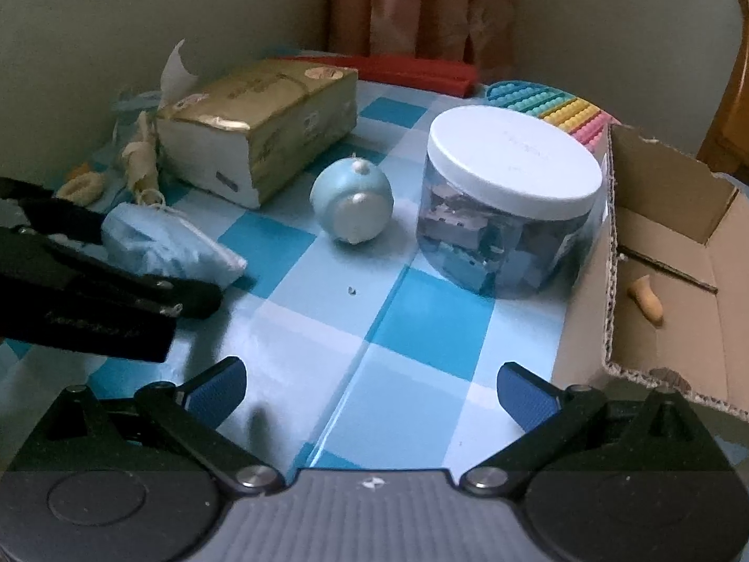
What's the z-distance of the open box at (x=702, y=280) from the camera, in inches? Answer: Approximately 8.7 inches.
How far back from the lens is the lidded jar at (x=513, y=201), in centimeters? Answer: Approximately 16.7 centimeters.
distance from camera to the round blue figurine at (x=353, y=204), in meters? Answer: Around 0.204 meters.
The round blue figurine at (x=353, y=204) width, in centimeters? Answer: About 4.5 centimeters.
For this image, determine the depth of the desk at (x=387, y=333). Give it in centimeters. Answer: It's 19.2 centimeters away.
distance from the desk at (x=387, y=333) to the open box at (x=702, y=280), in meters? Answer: Straight line: 0.246 meters.
